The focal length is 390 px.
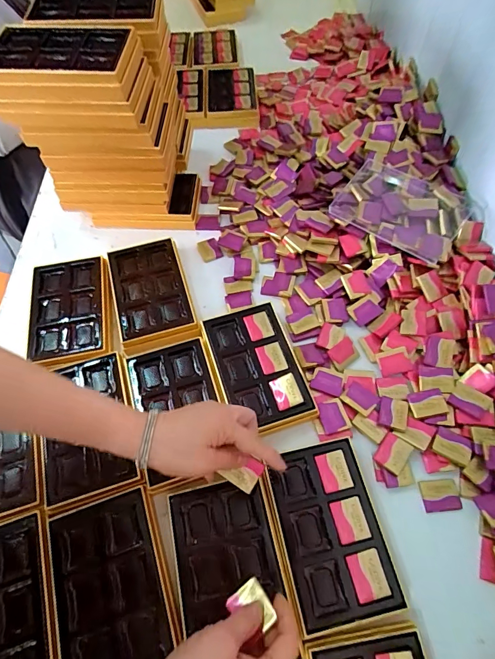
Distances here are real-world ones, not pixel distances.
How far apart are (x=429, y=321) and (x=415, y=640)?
35.1 cm

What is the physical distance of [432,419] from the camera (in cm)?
45.6

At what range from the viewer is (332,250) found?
0.57 m

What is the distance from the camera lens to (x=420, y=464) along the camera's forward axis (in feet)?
1.44

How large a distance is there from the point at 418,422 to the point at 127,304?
16.00 inches

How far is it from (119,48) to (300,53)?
64.1cm

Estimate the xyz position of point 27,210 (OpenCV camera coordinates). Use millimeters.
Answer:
(-550, -299, 964)

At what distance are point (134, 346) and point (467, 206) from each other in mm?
510

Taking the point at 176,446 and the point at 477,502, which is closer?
the point at 176,446

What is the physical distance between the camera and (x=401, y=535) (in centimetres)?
41.4

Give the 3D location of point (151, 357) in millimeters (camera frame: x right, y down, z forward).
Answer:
(-123, 36, 493)

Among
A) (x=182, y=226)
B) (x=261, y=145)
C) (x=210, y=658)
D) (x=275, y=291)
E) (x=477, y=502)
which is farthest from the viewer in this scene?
(x=261, y=145)

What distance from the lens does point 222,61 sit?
85.3 cm

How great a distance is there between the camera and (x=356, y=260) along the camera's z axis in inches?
22.41

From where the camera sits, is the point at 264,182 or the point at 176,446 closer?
the point at 176,446

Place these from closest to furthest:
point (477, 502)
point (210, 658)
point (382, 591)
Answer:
point (210, 658)
point (382, 591)
point (477, 502)

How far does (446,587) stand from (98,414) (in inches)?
15.03

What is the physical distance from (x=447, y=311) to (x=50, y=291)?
552 millimetres

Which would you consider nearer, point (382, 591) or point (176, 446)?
point (176, 446)

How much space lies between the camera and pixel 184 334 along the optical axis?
0.52 m

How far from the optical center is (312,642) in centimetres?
34.6

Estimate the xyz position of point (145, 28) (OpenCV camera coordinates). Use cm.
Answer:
(-13.0, -38.4, 49.1)

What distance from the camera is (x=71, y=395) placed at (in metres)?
0.32
